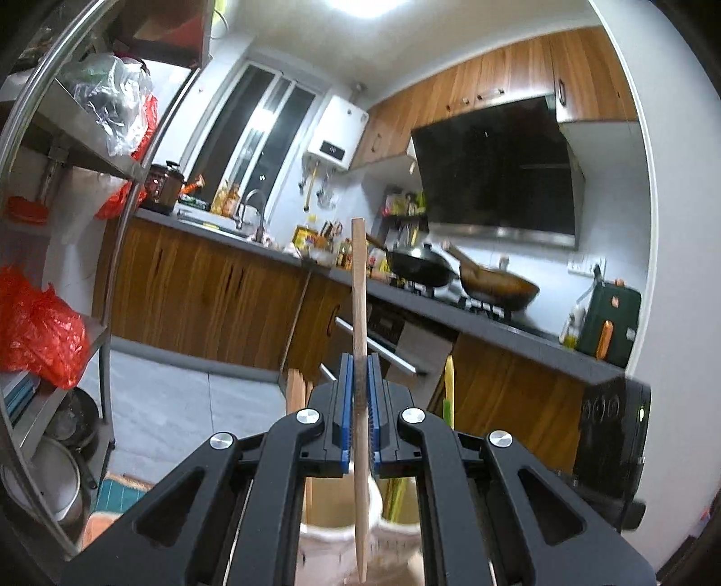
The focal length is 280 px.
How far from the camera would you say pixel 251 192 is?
186.7cm

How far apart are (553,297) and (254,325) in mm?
1484

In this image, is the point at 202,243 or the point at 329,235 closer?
the point at 202,243

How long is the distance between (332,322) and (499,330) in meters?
0.80

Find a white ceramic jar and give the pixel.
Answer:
(329,539)

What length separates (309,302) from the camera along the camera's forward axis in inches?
58.28

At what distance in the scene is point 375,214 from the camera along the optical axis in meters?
2.02

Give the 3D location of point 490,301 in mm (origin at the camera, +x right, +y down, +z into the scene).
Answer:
(447, 19, 858)

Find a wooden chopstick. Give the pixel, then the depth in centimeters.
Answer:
(358,316), 14.0 centimeters

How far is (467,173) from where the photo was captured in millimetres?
1184

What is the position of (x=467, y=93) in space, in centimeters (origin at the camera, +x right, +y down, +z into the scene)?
(55.5, -101.9, 104.4)

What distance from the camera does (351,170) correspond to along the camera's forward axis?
194.2 centimetres

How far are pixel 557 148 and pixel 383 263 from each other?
1.25 m

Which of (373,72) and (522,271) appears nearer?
(522,271)

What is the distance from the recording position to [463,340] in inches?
25.55

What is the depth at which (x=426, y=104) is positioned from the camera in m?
1.31

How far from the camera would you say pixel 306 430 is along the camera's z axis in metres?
0.07

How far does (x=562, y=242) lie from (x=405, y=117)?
3.935ft

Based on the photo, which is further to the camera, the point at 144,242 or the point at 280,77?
the point at 280,77
